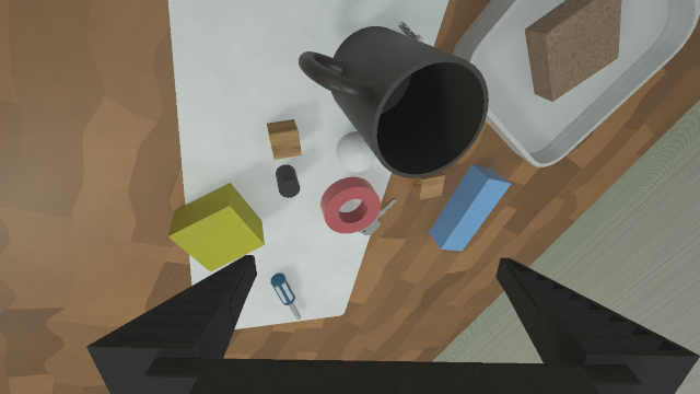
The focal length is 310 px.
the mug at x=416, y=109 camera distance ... 25.9 centimetres.
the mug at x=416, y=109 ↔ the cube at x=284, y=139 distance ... 11.2 centimetres.
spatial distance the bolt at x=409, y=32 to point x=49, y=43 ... 24.5 centimetres.
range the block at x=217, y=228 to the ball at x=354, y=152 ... 13.6 centimetres.
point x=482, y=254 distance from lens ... 48.1 centimetres.
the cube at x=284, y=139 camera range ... 25.1 centimetres.
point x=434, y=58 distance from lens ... 16.2 centimetres.
